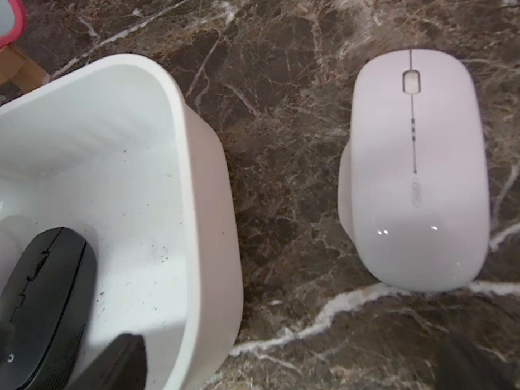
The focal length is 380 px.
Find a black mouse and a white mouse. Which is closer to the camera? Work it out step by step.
Black mouse: at (48, 295), depth ≈ 21.6 cm
White mouse: at (412, 206), depth ≈ 15.7 cm
Compare the depths: 15.7 < 21.6
Answer: white mouse
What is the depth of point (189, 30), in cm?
27.7
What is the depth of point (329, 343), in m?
0.183
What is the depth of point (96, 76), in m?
0.207
